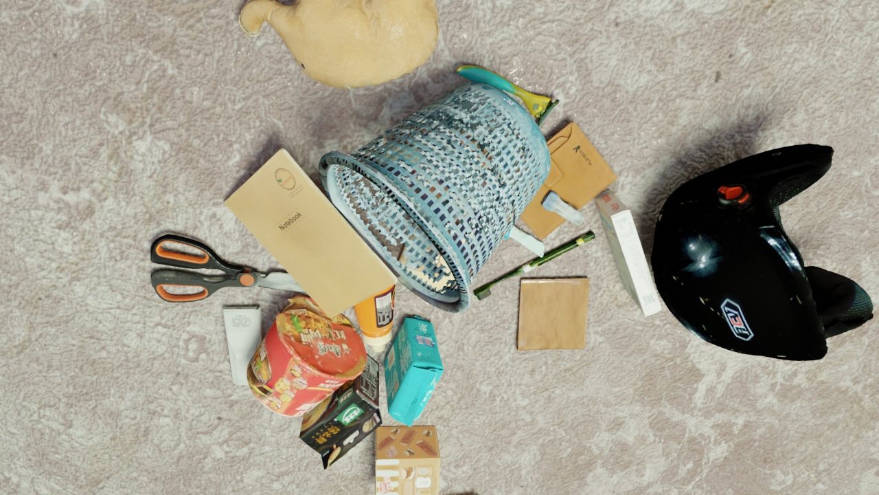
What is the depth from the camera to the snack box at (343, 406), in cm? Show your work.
Edges: (300, 438), (379, 364)
Physical size across the line of sight ≈ 15.0 cm
Apparent size = √((379 − 300)² + (438 − 364)²) = 108 px
Focal length ≈ 630 px
Depth = focal length × physical size ÷ apparent size = 630 × 15.0 ÷ 108 = 87.5 cm
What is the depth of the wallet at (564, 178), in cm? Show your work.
Edges: (520, 218), (599, 153)
Physical size across the line of sight ≈ 13.3 cm
Apparent size = √((599 − 520)² + (218 − 153)²) = 102 px
Depth = focal length × physical size ÷ apparent size = 630 × 13.3 ÷ 102 = 82.1 cm
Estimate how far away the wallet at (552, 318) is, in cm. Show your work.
Edges: (552, 277), (552, 349)
Physical size across the line of sight ≈ 10.3 cm
Apparent size = 349 − 277 = 72 px
Depth = focal length × physical size ÷ apparent size = 630 × 10.3 ÷ 72 = 90.1 cm
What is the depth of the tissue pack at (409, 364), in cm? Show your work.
Edges: (432, 324), (390, 415)
Physical size across the line of sight ≈ 13.6 cm
Apparent size = √((432 − 390)² + (415 − 324)²) = 100 px
Depth = focal length × physical size ÷ apparent size = 630 × 13.6 ÷ 100 = 85.7 cm
